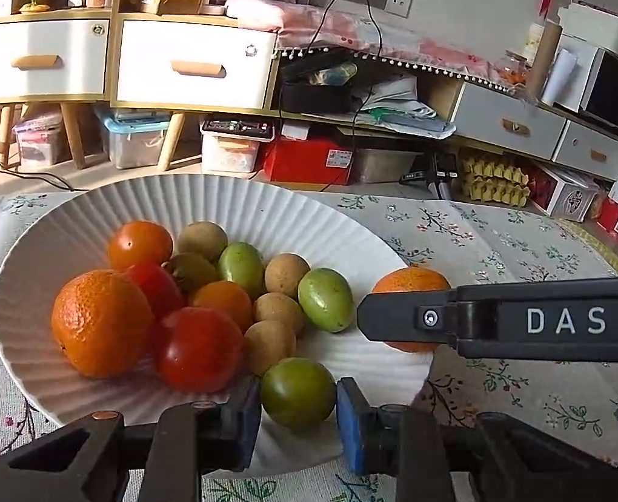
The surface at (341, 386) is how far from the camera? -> ~5.3 in.
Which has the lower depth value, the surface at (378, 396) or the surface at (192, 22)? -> The surface at (378, 396).
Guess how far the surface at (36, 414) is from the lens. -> ~6.1 in.
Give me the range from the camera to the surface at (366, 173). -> ~50.3 in.
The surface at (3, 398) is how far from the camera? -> ~6.2 in.
